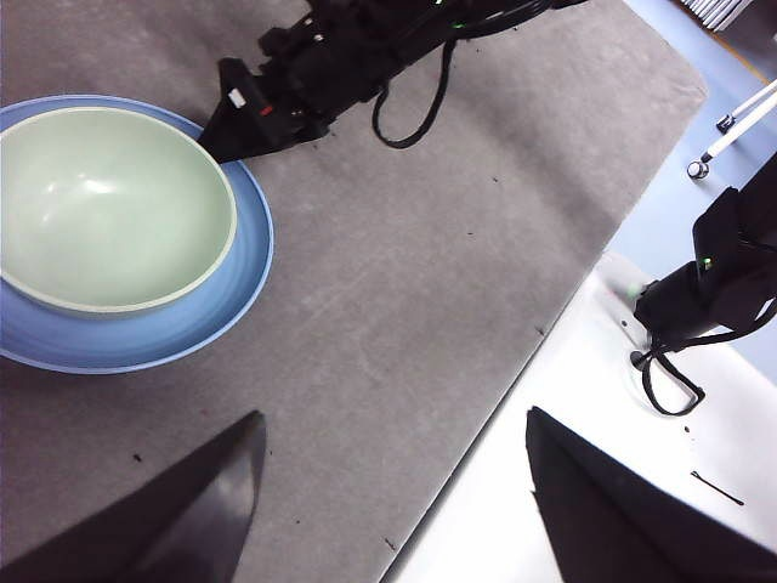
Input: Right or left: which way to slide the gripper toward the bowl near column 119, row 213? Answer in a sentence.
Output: With the gripper as reference, the bowl near column 119, row 213 sits to the left.
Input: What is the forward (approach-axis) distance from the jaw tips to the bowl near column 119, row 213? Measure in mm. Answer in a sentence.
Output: In the gripper's forward direction, the gap from the tips to the bowl near column 119, row 213 measures 238 millimetres.
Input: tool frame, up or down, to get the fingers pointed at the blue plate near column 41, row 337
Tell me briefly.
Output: Shift down.
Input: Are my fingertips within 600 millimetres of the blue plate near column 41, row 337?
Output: yes
